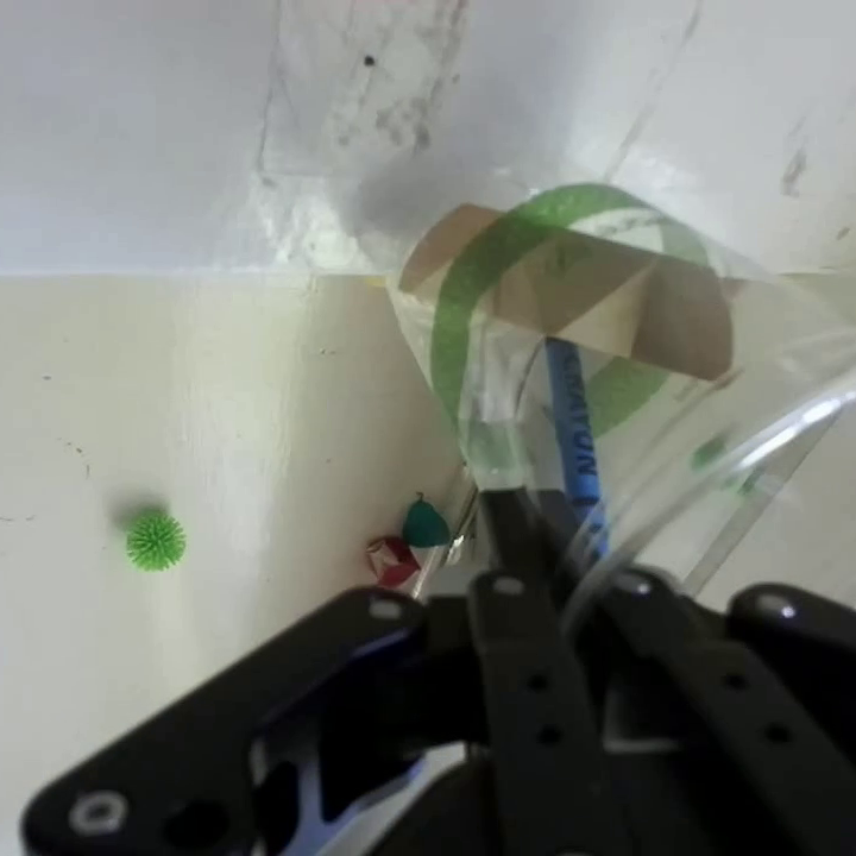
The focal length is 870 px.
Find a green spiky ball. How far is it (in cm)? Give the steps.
Pixel: (156, 536)
Endpoints: (155, 510), (155, 571)
Size in pixels = 571 - 510 = 61 px
True size: about 4.0 cm
Distance from the camera = focal length * true size / size in pixels = 870 * 4.0 / 61 = 57.0 cm
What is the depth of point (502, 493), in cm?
16.3
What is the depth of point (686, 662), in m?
0.101
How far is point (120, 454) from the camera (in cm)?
53.3
